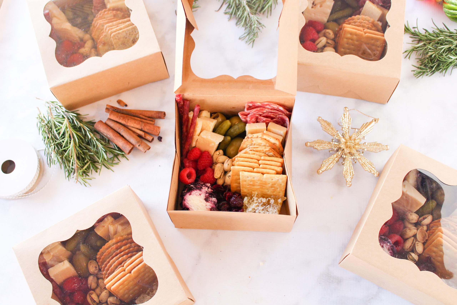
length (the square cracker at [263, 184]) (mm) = 52
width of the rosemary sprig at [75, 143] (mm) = 75
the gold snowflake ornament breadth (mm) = 97
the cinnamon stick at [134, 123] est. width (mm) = 9
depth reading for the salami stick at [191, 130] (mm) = 532
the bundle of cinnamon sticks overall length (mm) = 83
